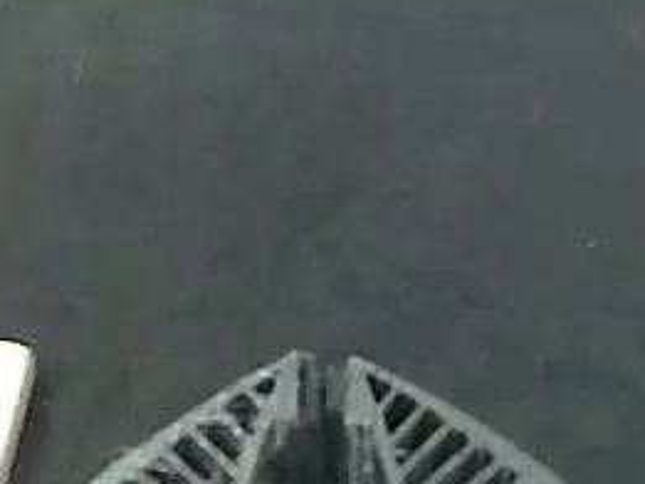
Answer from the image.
Pixel (142,16) and pixel (505,418): which of them is farther from the lens? pixel (142,16)
How far away does pixel (569,124) sit from the point where this was shot? approx. 11.1 inches
Identify whichever of pixel (579,58) and pixel (48,374) lies farther from the camera. pixel (579,58)
How far away does pixel (231,3) sit from the point where this was shot? approx. 11.8 inches
